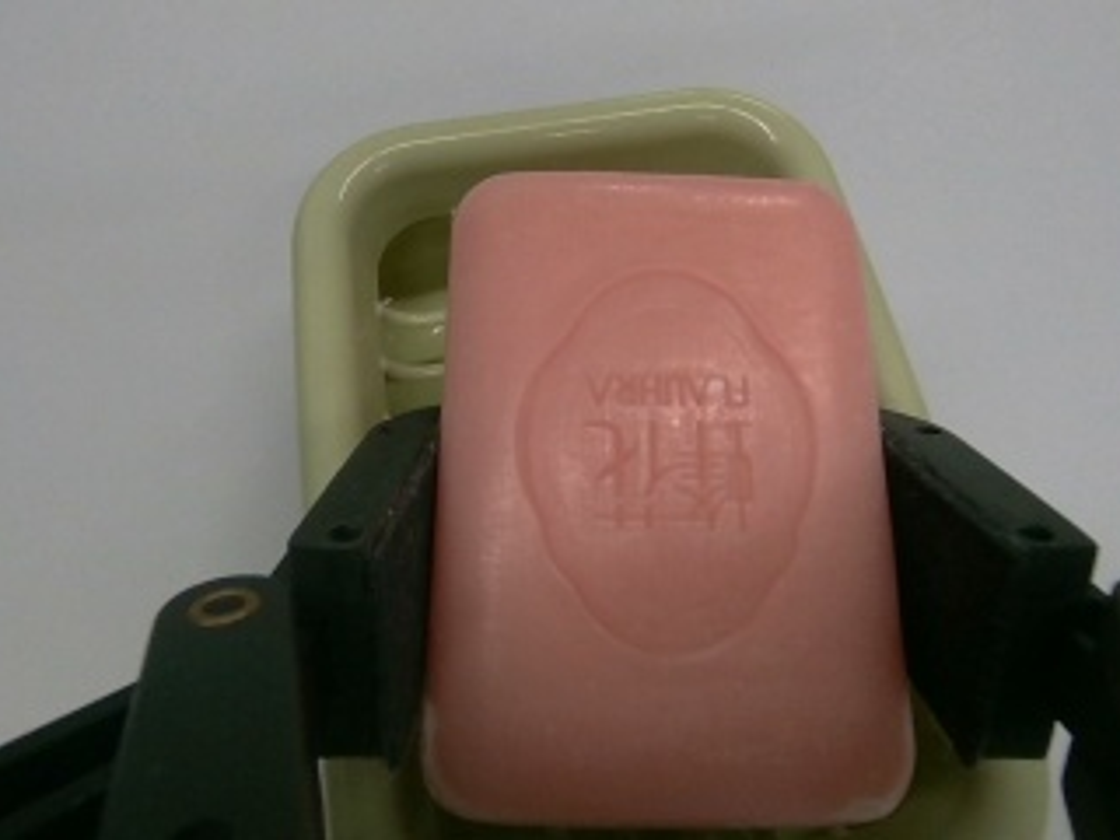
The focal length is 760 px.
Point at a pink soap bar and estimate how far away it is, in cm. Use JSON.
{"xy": [666, 670], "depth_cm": 7.0}
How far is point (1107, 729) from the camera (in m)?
0.062
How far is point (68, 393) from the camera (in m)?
0.139
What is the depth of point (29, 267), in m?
0.148
